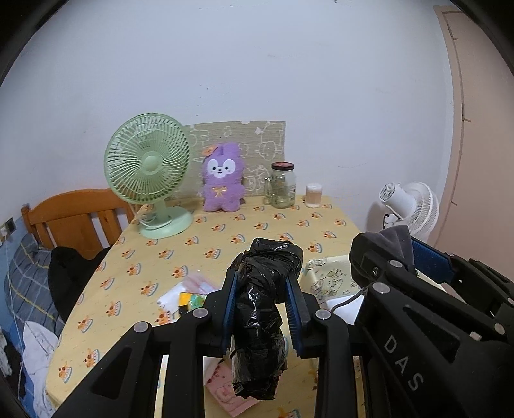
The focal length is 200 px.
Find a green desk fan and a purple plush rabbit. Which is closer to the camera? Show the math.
Green desk fan: at (148, 167), depth: about 36.7 cm
Purple plush rabbit: at (222, 180), depth: about 59.3 cm
Compare the depths: 36.7 < 59.3
Closer to the camera: green desk fan
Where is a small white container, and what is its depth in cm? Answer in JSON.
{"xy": [314, 194], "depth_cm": 63.5}
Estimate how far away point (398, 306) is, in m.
0.05
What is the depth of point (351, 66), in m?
0.52
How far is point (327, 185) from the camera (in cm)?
76.1
